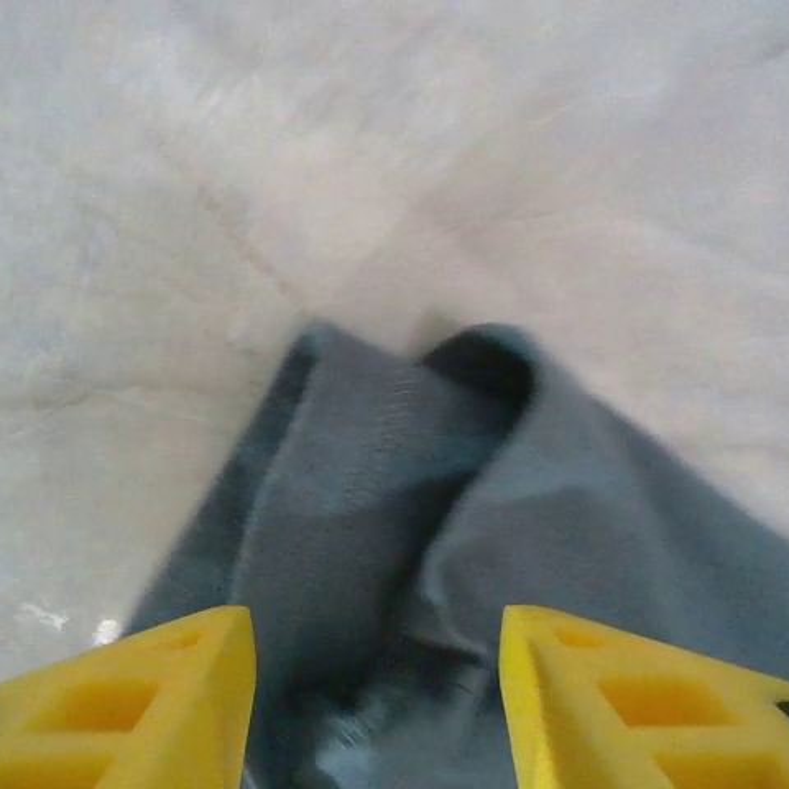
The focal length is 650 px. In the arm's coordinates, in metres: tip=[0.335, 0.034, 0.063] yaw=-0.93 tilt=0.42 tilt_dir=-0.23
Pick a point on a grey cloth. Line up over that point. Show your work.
Grey cloth: at (398, 500)
Going straight down, the gripper lands at: (325, 530)
Offset right in the picture ~ 0.016 m
Offset up in the picture ~ 0.004 m
Picture right, in the arm's axes = (cos(yaw), sin(yaw)) = (cos(-0.93), sin(-0.93)) = (0.598, -0.802)
Picture up, in the arm's axes = (-sin(yaw), cos(yaw)) = (0.802, 0.598)
Move = offset right * picture right + offset up * picture up = 0.016 * (0.598, -0.802) + 0.004 * (0.802, 0.598) = (0.013, -0.010) m
New position = tip + move = (0.335, 0.034) + (0.013, -0.010) = (0.348, 0.024) m
Length of the move = sqrt(0.013**2 + (-0.010)**2) = 0.016 m
Lined up before the move (within 0.02 m)? 0.016 < 0.02, so yes
